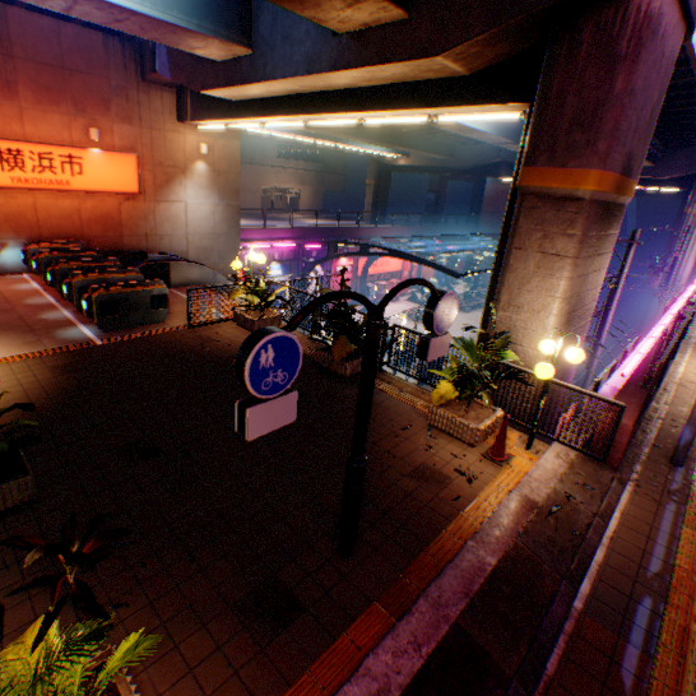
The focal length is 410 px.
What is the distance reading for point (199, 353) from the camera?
10148 mm

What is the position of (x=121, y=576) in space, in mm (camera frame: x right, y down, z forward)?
(-2525, 2533, 4575)

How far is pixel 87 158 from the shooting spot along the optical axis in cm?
1529

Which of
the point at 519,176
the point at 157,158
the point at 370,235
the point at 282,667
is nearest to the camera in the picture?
the point at 282,667

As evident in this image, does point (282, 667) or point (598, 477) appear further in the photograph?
point (598, 477)

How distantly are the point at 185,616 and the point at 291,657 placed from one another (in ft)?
3.83

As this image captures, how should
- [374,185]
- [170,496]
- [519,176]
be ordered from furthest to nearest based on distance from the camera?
[374,185] → [519,176] → [170,496]

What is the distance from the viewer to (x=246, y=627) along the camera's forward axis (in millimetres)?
4247

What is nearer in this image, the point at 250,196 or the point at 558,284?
the point at 558,284

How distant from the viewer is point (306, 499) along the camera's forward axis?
5.98 metres

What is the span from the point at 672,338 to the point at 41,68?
20.3m

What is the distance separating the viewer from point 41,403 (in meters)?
7.44

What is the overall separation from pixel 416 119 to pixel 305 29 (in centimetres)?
354

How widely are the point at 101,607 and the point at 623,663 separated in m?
5.17

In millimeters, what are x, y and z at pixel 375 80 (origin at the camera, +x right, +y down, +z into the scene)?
(673, -6723, 9971)

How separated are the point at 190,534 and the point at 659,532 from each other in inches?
268

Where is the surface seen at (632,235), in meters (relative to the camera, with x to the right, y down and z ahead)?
(9.55, -3.83, 13.88)

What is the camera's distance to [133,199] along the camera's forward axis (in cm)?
1715

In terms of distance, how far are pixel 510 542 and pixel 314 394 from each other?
15.1ft

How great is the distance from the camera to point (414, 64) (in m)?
8.39

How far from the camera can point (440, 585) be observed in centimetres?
488

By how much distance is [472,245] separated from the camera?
35.6 m
